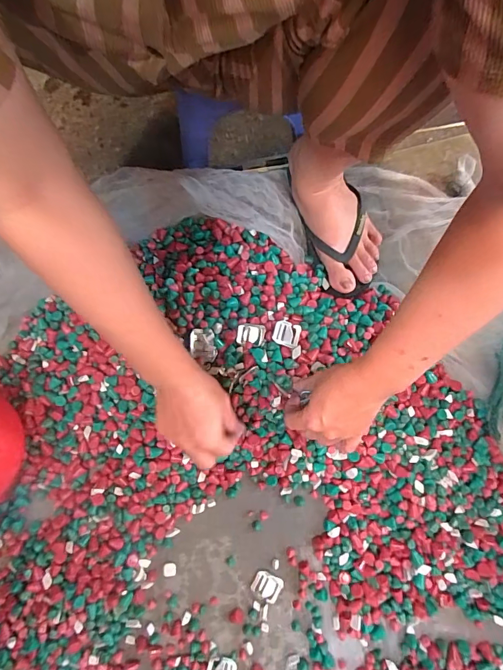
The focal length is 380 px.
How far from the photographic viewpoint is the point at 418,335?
32.1 centimetres

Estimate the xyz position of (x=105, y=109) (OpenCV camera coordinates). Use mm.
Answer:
(-290, -448, 752)

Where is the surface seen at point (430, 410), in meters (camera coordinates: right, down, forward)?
(0.229, 0.096, 0.485)

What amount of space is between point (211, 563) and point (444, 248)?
445mm

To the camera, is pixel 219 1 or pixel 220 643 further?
pixel 220 643

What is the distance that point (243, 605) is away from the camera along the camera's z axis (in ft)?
1.532

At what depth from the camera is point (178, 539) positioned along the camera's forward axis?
478 millimetres

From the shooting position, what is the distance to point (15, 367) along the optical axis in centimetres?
50.6

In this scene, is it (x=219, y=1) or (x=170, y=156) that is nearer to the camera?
(x=219, y=1)

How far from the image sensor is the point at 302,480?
0.489 m

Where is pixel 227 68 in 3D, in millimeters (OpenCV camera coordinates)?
(-24, -269, 382)

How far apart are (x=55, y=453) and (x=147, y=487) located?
0.420ft

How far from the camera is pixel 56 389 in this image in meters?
0.493

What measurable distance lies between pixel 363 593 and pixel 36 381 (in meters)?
0.483

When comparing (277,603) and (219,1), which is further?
(277,603)

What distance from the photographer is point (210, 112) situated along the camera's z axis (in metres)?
0.561

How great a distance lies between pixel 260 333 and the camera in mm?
488

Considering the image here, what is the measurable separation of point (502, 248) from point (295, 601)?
0.456m

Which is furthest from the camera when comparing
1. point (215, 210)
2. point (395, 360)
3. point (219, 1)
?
point (215, 210)

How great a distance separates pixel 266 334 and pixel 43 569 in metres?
0.393

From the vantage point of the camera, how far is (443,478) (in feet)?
1.556

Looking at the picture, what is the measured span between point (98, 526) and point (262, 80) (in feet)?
1.740

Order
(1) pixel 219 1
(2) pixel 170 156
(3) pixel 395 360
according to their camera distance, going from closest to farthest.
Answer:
1. (1) pixel 219 1
2. (3) pixel 395 360
3. (2) pixel 170 156
